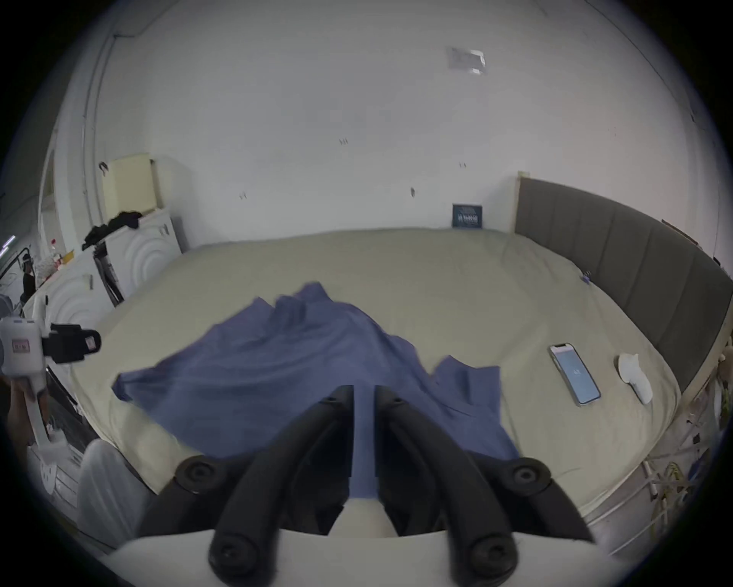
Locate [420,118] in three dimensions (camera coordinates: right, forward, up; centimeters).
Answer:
(26.5, 82.5, 86.9)

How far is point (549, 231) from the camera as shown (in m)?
0.675

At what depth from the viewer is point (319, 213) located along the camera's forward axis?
1.126 meters

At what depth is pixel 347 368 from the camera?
1.107 feet

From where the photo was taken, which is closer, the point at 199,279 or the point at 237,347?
the point at 237,347

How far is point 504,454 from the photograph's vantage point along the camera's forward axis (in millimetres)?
188

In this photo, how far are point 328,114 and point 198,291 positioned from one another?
1002mm

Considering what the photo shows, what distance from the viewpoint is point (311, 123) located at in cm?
86.3

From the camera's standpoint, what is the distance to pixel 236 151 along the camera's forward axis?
0.932 meters

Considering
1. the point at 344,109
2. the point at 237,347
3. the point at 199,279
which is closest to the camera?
the point at 237,347

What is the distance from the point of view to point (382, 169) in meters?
0.986

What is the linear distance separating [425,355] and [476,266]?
15.74 inches

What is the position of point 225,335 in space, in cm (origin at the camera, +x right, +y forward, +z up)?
(-31.4, 41.3, -9.2)

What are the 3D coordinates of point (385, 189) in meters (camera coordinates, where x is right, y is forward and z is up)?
(0.095, 1.039, 0.541)

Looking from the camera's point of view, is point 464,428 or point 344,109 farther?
point 344,109

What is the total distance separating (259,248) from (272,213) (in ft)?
0.990

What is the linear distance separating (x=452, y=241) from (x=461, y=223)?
0.346 meters

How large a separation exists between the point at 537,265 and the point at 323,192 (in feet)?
3.412

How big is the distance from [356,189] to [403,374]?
99.6cm

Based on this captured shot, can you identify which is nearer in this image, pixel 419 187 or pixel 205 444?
pixel 205 444

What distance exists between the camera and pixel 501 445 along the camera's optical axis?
0.198 metres

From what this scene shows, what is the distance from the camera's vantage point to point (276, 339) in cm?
40.0

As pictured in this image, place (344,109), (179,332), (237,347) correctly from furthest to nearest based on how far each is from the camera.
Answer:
(344,109) → (179,332) → (237,347)
